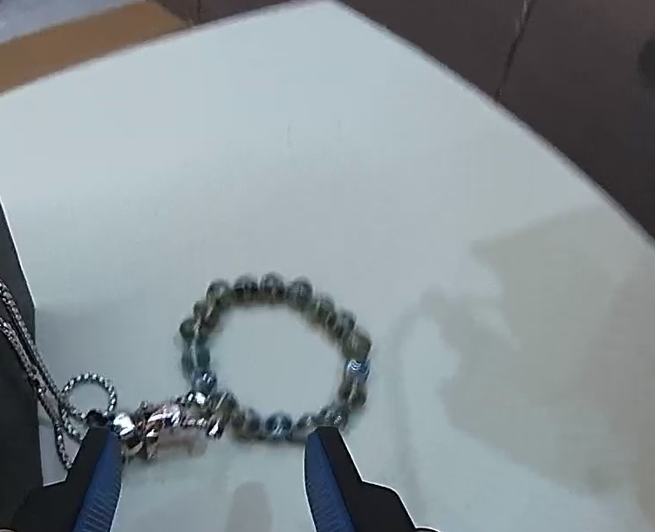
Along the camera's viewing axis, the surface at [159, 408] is 6.0 inches out.
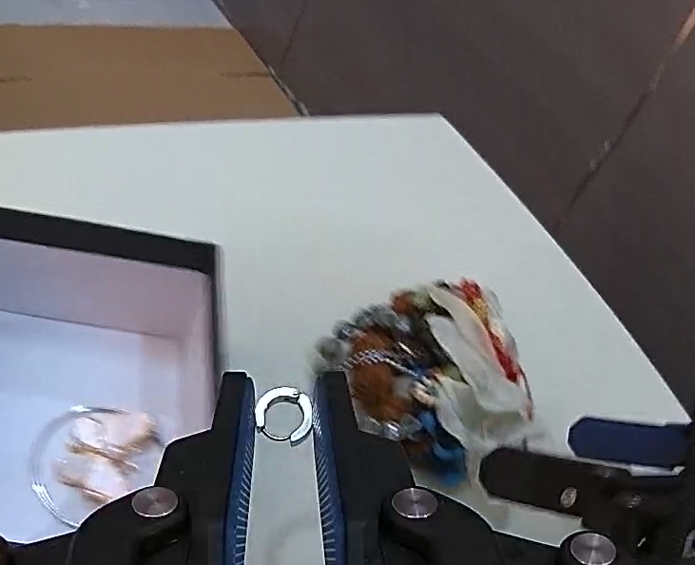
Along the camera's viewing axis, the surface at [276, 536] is 7.8 inches out.
